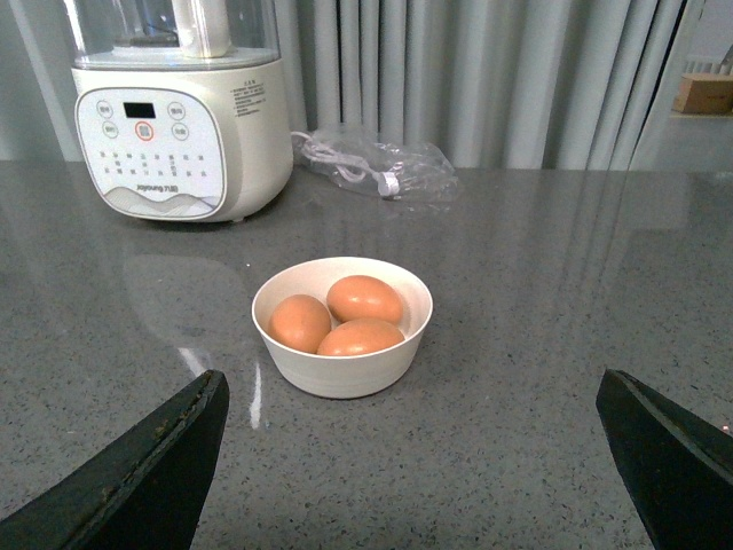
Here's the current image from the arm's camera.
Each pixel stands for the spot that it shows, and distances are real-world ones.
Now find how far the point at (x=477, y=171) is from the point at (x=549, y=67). 17.2 cm
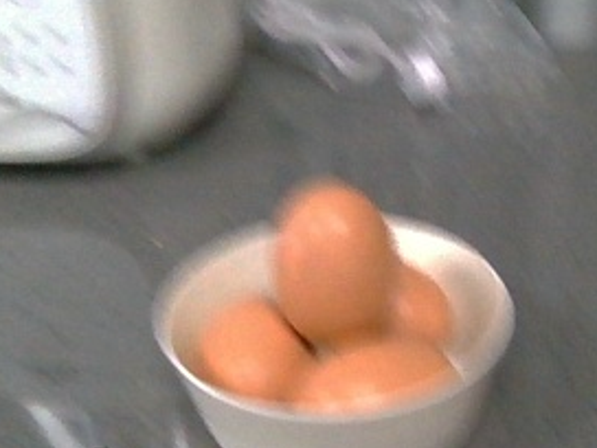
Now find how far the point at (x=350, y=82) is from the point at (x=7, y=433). 30.2 cm
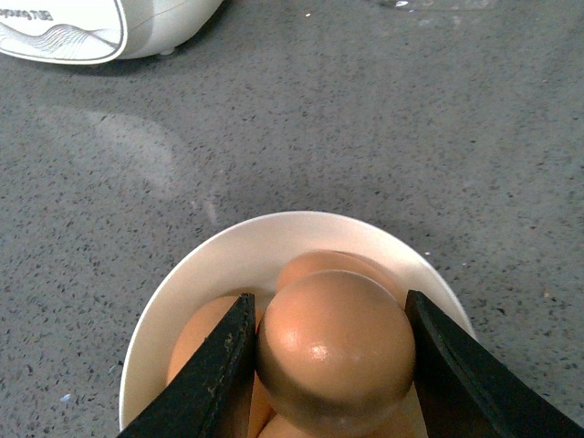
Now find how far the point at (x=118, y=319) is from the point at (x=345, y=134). 16.8 cm
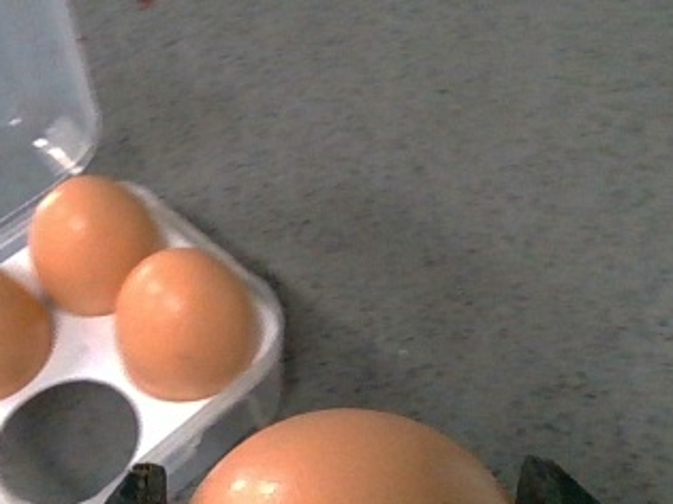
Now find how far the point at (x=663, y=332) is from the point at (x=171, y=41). 26.4 cm
